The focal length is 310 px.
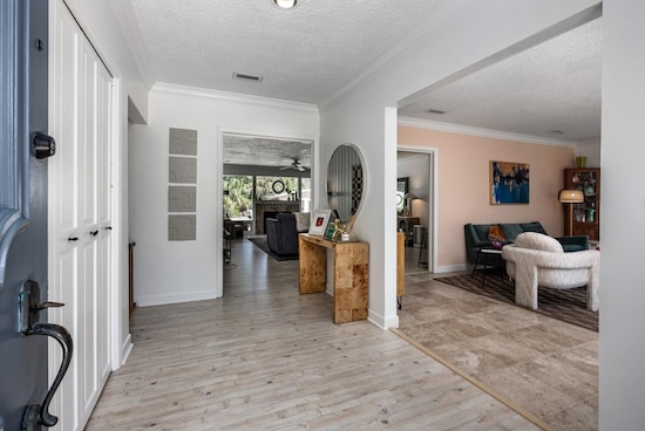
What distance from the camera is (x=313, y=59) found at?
2.77 meters

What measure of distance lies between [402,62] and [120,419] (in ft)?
10.2

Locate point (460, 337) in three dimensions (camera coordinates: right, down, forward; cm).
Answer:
(119, 105, 277)

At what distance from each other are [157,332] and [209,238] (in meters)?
1.21

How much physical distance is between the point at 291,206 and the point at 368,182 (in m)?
8.13

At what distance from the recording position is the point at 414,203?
815cm

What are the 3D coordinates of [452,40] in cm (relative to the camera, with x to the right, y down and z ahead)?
(87, -119, 207)

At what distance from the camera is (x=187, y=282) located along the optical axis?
356 cm

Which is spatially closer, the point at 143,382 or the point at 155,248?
the point at 143,382

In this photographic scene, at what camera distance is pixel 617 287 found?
1.34 m

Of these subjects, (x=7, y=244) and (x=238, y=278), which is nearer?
(x=7, y=244)

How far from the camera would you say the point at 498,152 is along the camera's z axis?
5.62 meters

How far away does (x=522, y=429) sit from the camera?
1.72 metres

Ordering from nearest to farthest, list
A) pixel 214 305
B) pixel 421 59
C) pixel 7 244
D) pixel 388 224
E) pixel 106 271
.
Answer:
pixel 7 244 → pixel 106 271 → pixel 421 59 → pixel 388 224 → pixel 214 305

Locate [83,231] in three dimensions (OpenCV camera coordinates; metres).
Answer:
(-1.20, 0.08, 1.49)

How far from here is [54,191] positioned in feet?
3.84

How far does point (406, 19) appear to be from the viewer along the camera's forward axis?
2.17 metres

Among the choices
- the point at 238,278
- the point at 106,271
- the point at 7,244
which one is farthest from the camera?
the point at 238,278

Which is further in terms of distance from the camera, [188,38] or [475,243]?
[475,243]

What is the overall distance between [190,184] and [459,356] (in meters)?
3.16

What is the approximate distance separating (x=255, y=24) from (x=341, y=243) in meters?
2.06

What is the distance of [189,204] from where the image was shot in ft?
11.6

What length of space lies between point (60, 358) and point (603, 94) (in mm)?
2570
